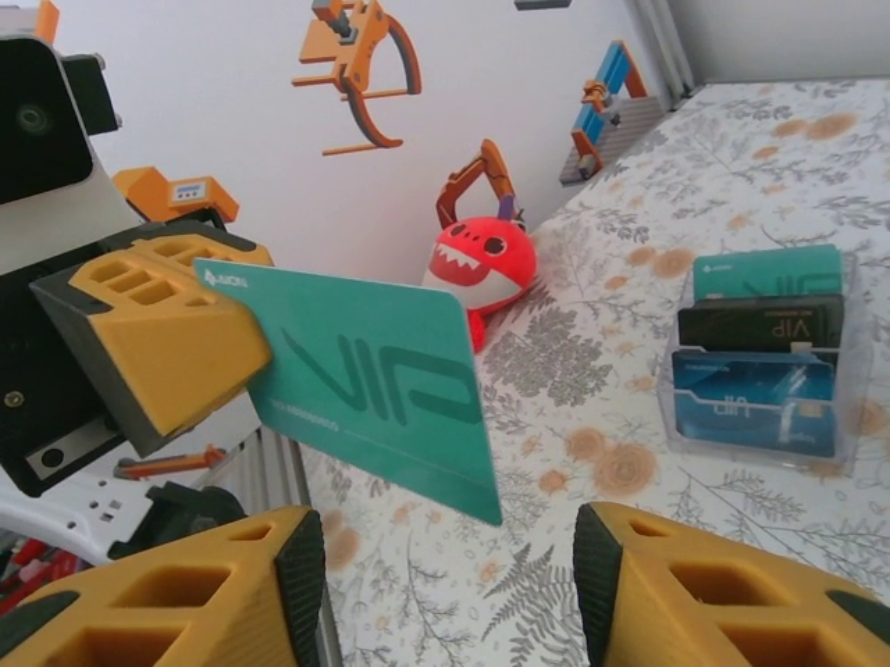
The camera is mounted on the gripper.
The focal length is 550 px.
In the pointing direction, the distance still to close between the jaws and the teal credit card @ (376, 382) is 1.2 inches.
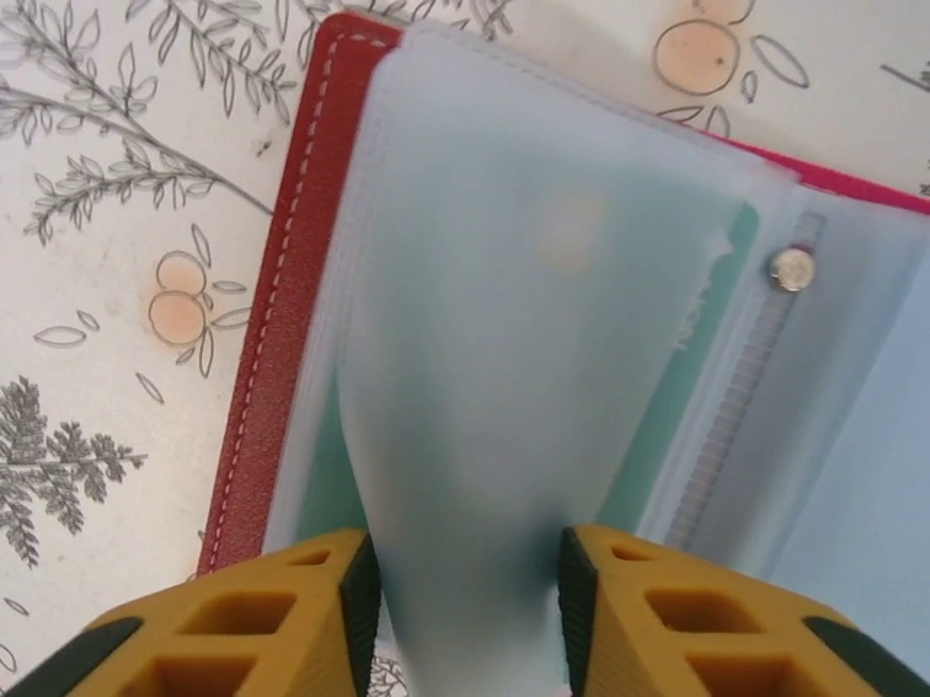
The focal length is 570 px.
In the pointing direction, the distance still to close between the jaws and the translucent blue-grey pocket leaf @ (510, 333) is 0.3 inches.
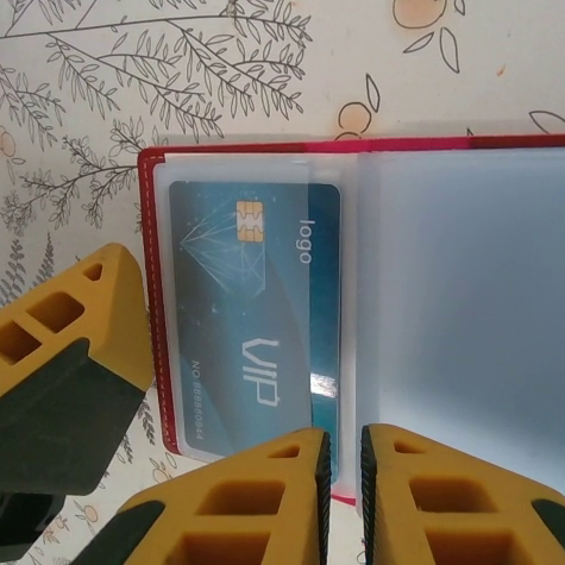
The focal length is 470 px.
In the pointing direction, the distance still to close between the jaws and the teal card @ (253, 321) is 1.8 inches.
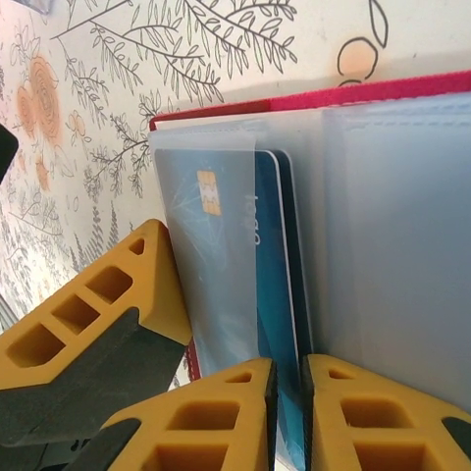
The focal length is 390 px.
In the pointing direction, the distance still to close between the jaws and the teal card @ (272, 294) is 0.3 inches.
